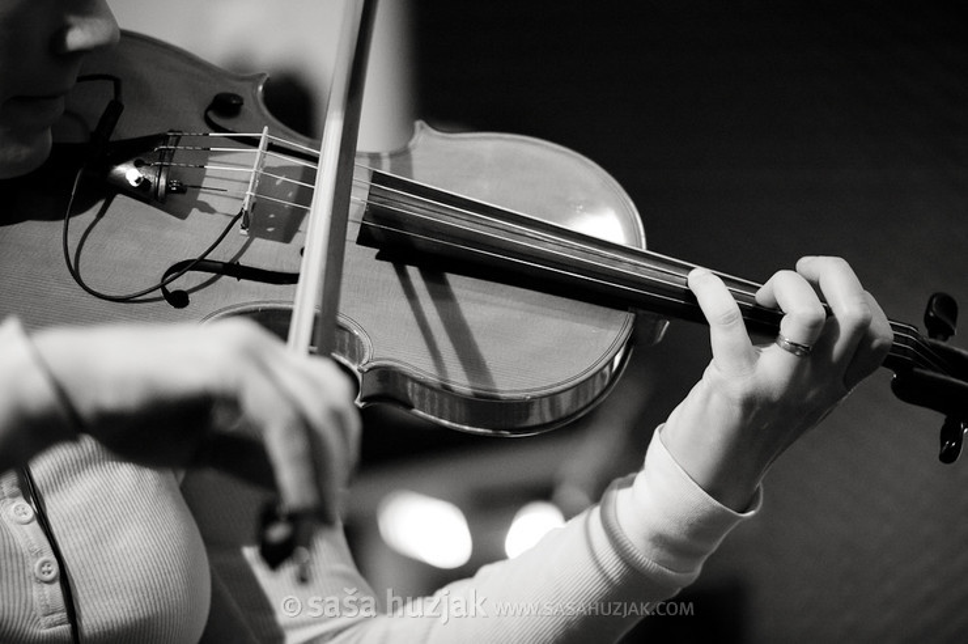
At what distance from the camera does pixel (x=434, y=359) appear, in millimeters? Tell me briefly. Pixel (x=434, y=359) is at a depth of 428 mm.
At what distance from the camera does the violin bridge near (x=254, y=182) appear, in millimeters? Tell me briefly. The violin bridge near (x=254, y=182) is at a depth of 445 mm.
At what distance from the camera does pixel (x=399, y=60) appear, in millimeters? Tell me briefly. Pixel (x=399, y=60) is at a depth of 623 mm.
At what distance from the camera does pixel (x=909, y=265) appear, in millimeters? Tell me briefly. Pixel (x=909, y=265) is at a depth of 611 mm.
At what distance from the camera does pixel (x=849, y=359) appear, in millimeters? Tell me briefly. Pixel (x=849, y=359) is at a depth of 405 mm.
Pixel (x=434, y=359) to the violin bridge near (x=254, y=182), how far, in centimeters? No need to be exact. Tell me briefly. The real-world distance between pixel (x=434, y=359) and the violin bridge near (x=254, y=182) is approximately 10 cm.
